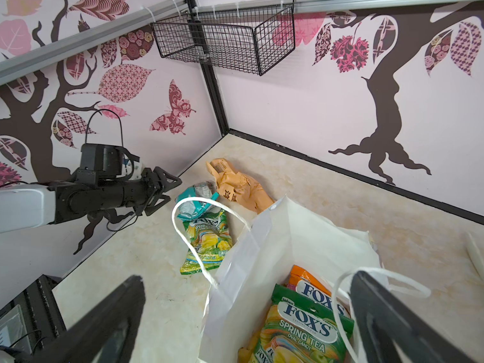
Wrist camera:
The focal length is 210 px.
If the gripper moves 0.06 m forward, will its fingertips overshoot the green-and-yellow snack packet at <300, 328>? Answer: No.
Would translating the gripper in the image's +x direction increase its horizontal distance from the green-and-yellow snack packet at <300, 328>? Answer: No.
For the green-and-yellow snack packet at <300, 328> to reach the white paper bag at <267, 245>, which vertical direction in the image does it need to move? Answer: Up.
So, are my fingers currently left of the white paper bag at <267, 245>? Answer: Yes.
